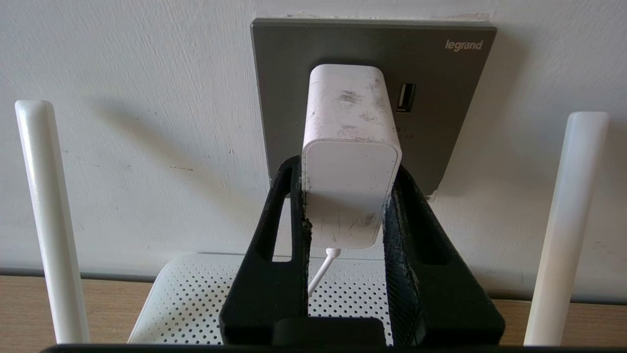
Prompt: With the camera turning rightward, would whatever is at the centre of the current view leave the shot earlier or later than the dark grey wall socket?
Response: Earlier.

Prompt: Which side of the dark grey wall socket do I nudge, right or left, so it ends up closer to the middle of the image?
Response: Right.

